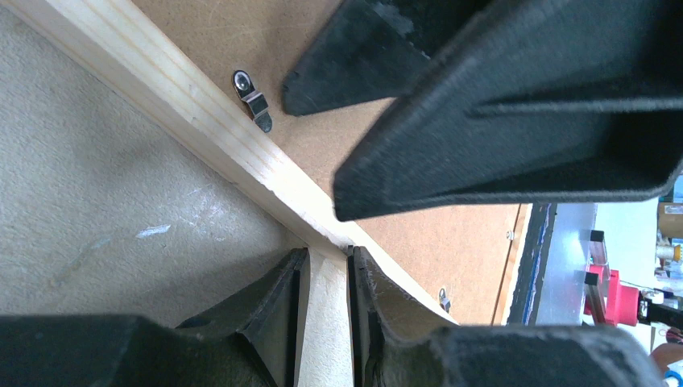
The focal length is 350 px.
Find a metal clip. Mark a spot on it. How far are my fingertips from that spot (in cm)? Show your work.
Where the fingertips would meet: at (328, 255), depth ≈ 14.8 cm
Metal clip: at (250, 94), depth ≈ 11.9 cm
Forward = object depth - fingertip depth = 11.9 - 14.8 = -2.9 cm
Right of the fingertips ≈ -2.5 cm
Down from the fingertips ≈ -6.0 cm
Total distance = √(forward² + right² + down²) = √((-2.9)² + (-2.5)² + (-6.0)²) = 7.1 cm
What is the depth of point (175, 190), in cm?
11.1
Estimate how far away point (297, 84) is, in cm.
12.4
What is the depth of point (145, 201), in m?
0.10
